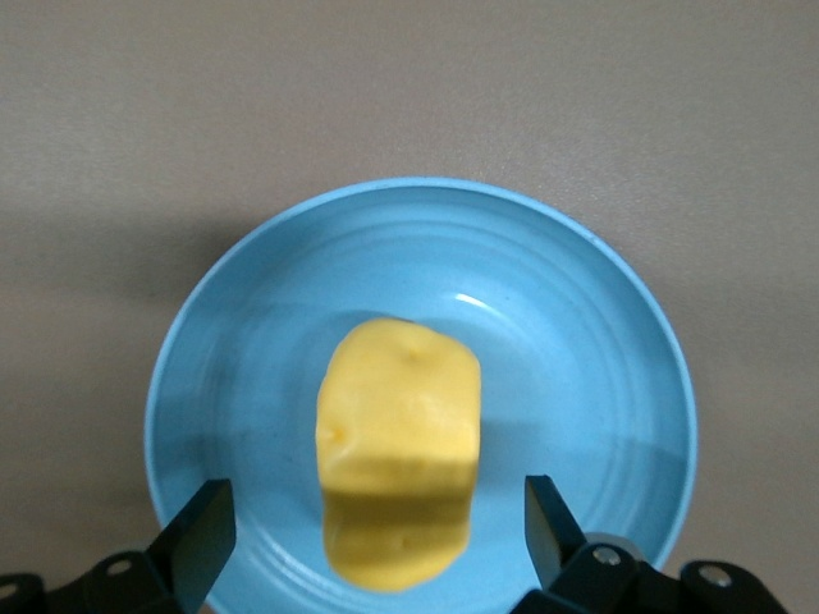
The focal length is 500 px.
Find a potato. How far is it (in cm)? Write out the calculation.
Pixel: (399, 436)
Opposite edges: (316, 455), (479, 455)
Span in pixels = 479 − 316 = 163 px
True span ≈ 4.9 cm
Depth = focal length × true span / span in pixels = 500 × 4.9 / 163 = 15.0 cm
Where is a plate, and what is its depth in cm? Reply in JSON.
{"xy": [576, 333], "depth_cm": 18.1}
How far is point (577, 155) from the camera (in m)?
0.181
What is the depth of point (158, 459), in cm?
17.8
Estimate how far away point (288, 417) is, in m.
0.190
